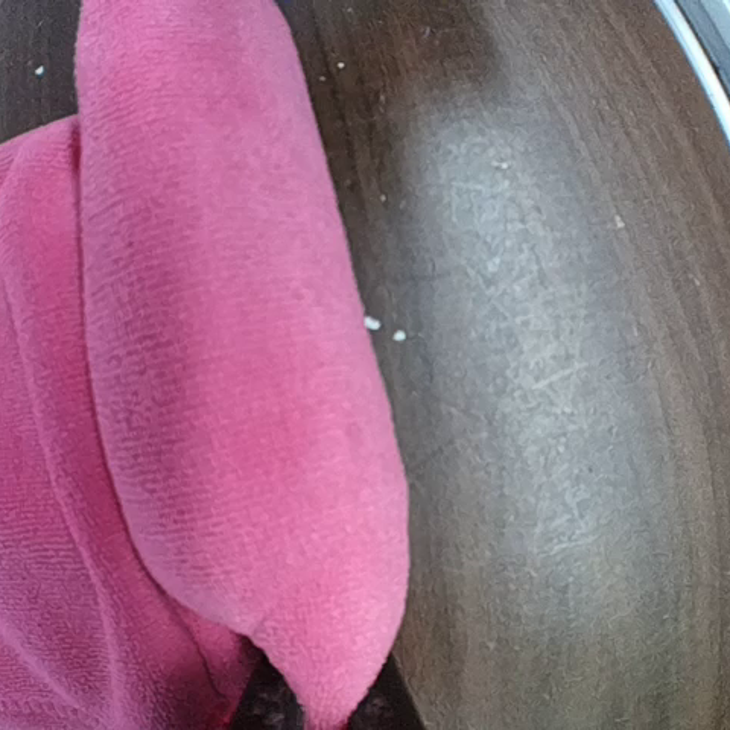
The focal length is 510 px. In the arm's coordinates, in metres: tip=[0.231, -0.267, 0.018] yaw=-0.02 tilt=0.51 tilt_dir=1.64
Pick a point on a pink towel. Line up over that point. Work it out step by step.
Pink towel: at (111, 463)
Spot straight below the gripper: (327, 645)
Error right in the image ≈ -0.033 m
Error up in the image ≈ 0.037 m
Image right, in the arm's axes = (cos(yaw), sin(yaw)) = (cos(-0.02), sin(-0.02)) = (1.000, -0.020)
Image up, in the arm's axes = (-sin(yaw), cos(yaw)) = (0.020, 1.000)
Move = error right · image right + error up · image up = -0.033 · (1.000, -0.020) + 0.037 · (0.020, 1.000) = (-0.032, 0.038) m
Goal = tip + move = (0.231, -0.267) + (-0.032, 0.038) = (0.199, -0.229) m
Distance to move = √((-0.032)² + 0.038²) = 0.050 m
Lined up already (within 0.02 m)? 0.050 ≥ 0.02, so no
